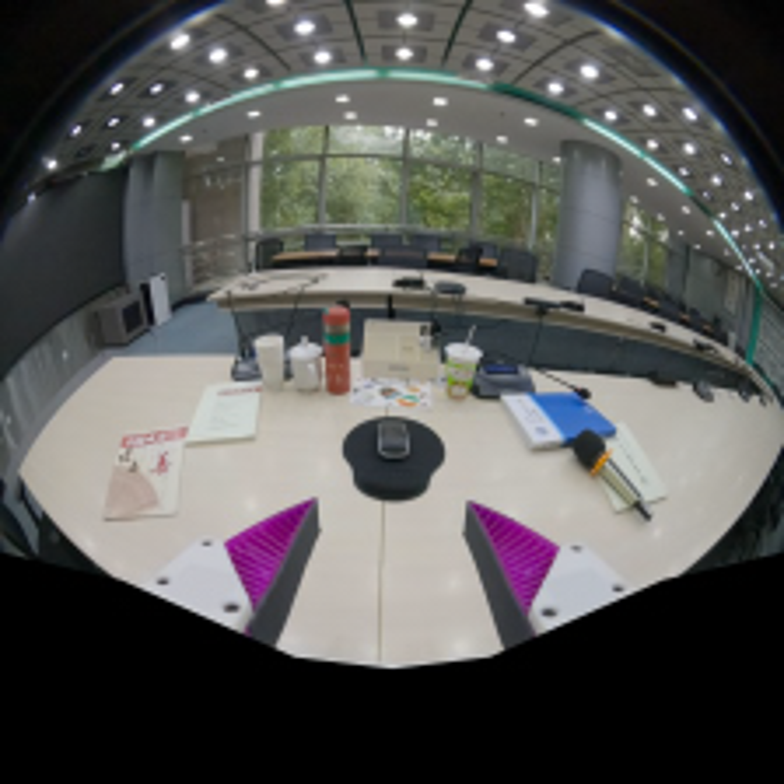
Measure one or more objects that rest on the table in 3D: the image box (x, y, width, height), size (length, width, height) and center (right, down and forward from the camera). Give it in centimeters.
1. black mouse pad: [343, 420, 101, 80]; [20.1, 19.3, 1.5]; [0.3, 12.9, 60.4] cm

